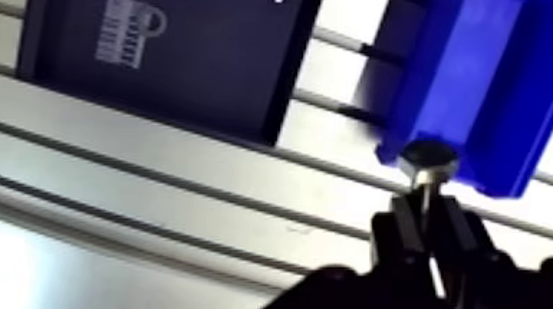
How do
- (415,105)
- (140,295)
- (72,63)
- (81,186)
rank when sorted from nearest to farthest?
(415,105)
(72,63)
(81,186)
(140,295)

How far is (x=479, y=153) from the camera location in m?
0.43

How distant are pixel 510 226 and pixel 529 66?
0.16 m

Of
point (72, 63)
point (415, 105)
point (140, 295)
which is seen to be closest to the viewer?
point (415, 105)

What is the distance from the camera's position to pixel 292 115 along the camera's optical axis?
43.0cm

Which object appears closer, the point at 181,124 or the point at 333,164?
the point at 181,124

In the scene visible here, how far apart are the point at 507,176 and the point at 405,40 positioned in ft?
0.42

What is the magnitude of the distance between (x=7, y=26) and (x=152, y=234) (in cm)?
21.6

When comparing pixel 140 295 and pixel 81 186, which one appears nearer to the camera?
pixel 81 186

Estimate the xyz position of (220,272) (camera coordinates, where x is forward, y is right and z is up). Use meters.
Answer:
(0.483, -0.051, -0.104)

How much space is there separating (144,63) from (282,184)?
0.482 ft

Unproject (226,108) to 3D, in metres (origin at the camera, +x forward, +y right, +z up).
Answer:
(0.421, -0.038, 0.035)

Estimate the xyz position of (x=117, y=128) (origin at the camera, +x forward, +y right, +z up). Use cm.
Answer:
(43.3, -12.9, 2.1)

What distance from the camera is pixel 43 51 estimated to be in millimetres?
391

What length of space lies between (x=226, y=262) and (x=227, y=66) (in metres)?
0.17

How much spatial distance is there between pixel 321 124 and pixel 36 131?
0.777 ft

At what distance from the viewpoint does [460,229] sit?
0.15 metres

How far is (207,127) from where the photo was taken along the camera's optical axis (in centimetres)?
41.6

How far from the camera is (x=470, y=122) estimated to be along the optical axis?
1.410ft

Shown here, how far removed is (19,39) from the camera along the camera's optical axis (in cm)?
37.4

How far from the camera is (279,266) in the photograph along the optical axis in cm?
48.3

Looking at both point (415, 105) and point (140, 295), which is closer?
point (415, 105)

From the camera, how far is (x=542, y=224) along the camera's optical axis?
0.47m
